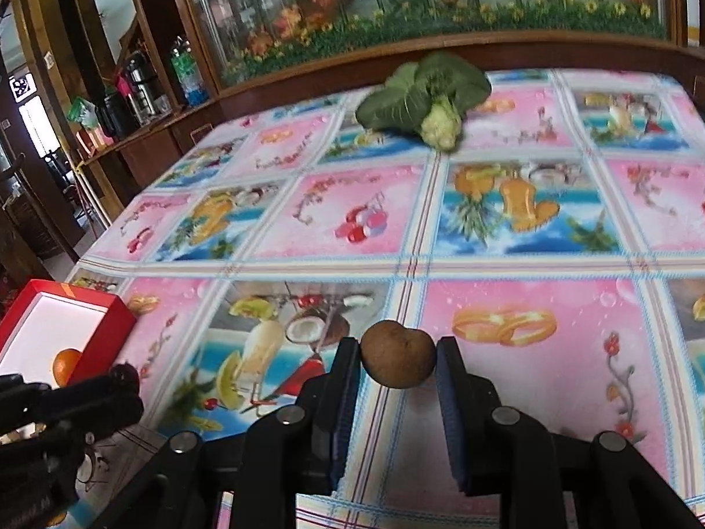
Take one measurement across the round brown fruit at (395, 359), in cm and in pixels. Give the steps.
Real size ≈ 2.0 cm
Edges: (386, 386), (406, 328)
Apparent size = √((406 - 386)² + (386 - 328)²) = 61 px
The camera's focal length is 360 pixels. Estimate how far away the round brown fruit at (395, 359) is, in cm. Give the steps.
Depth = focal length × real size / apparent size = 360 × 2.0 / 61 = 11.8 cm
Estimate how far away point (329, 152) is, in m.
0.39
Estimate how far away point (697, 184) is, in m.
0.22
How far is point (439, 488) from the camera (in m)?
0.12
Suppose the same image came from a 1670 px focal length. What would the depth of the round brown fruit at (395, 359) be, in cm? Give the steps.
Depth = focal length × real size / apparent size = 1670 × 2.0 / 61 = 54.8 cm
